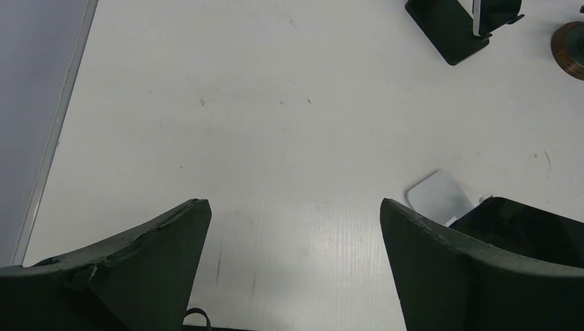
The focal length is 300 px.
Sliding the camera sideways to centre the black block stand seen at 441,16, which way should it move, right or left? -> right
If a wipe transition reveals the image starting from the left edge, is the gripper revealed after or before the phone seen at 495,18? -> before
